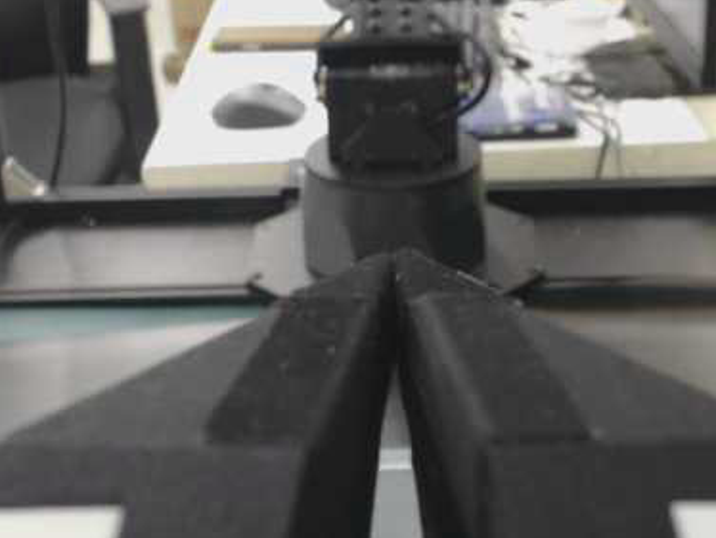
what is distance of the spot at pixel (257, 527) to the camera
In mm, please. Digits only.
80
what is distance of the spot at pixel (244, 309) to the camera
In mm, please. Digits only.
780
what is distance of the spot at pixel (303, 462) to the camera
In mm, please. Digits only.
85
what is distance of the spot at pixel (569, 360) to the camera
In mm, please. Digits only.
105
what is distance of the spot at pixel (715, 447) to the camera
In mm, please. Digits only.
84
